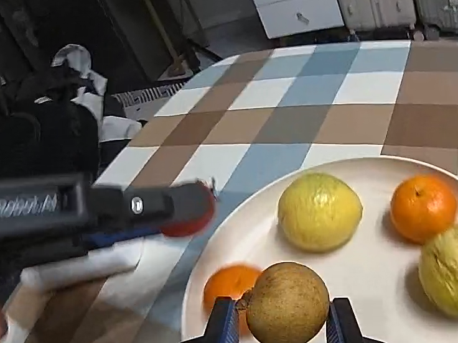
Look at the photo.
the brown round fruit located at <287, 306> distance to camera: 12.2 centimetres
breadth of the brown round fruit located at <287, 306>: 2.8 centimetres
